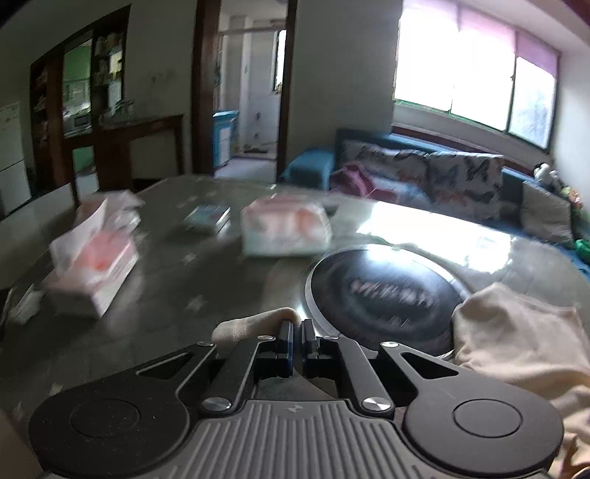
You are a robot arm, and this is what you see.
Query: Find which of the spot at [196, 203] and the spot at [124, 80] lies farther from the camera.
Result: It's the spot at [124, 80].
Query: What's the depth of the spot at [441, 107] in this frame in feet? Roughly is fine.
Result: The depth is 7 feet.
Query: Work out how far the spot at [165, 87] is from the spot at [264, 350]. (Unit: feet) Roughly is fine.
Result: That's roughly 9 feet.
Query: what depth is the spot at [165, 87] at
(Unit: feet) Roughly is fine.
Result: I'd estimate 6 feet.
Query: Camera-wise, the spot at [264, 350] or the spot at [149, 105], which is closer?
Result: The spot at [264, 350].
